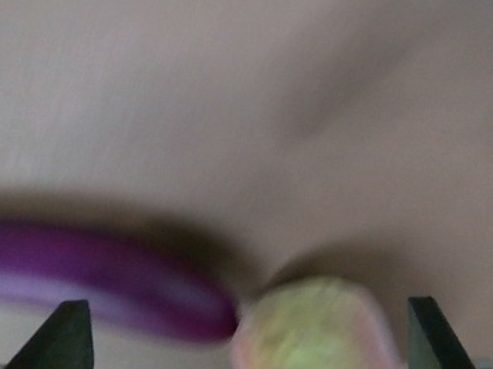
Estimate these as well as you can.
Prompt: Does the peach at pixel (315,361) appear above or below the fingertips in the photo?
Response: below

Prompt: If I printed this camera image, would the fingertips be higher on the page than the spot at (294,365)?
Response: yes

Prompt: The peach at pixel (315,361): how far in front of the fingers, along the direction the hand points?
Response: 3.2 cm

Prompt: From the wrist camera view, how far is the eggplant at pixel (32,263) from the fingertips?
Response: 13.3 cm

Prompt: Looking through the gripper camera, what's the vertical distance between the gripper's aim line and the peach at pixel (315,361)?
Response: 3.8 cm down

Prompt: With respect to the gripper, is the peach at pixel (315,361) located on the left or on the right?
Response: right

